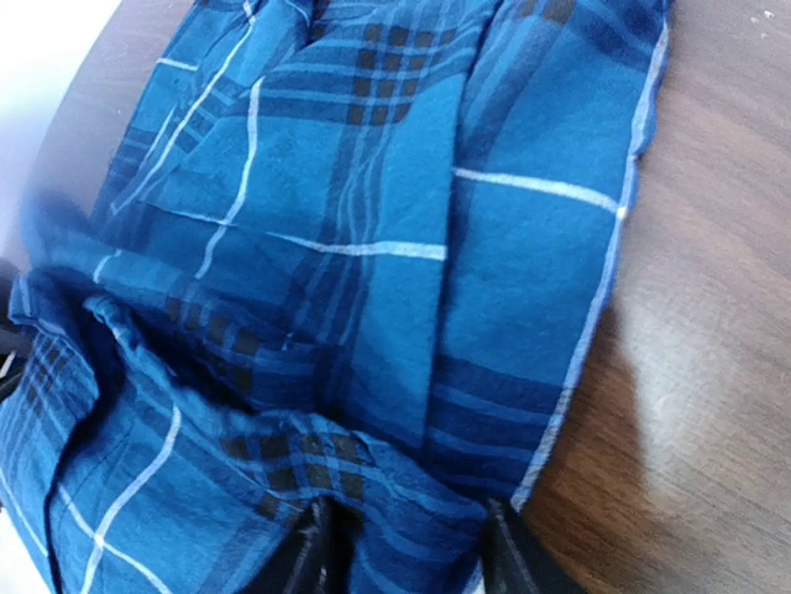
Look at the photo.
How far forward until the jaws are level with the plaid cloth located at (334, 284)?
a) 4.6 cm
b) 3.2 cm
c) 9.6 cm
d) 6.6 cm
a
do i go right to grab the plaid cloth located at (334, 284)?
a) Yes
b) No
b
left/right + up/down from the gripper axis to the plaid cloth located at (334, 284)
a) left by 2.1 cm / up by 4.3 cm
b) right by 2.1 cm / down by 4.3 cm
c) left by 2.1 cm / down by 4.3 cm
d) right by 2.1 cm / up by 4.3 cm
a
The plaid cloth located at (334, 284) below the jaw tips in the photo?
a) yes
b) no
b
